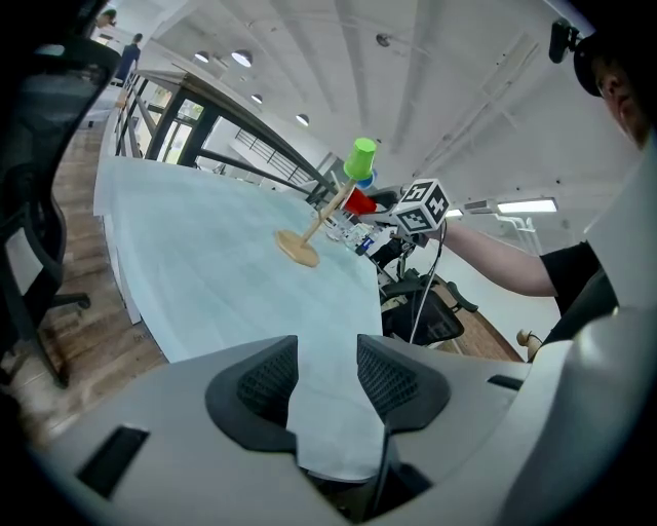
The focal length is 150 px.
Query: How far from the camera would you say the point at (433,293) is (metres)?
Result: I'd say 1.287 m.
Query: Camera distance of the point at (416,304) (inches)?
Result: Somewhere near 51.1 in.
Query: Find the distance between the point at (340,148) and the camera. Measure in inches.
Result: It's roughly 201.9 in from the lens.
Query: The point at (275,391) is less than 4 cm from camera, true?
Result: No
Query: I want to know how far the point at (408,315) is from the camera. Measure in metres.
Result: 1.242 m from the camera.
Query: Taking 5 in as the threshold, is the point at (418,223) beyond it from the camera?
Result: Yes
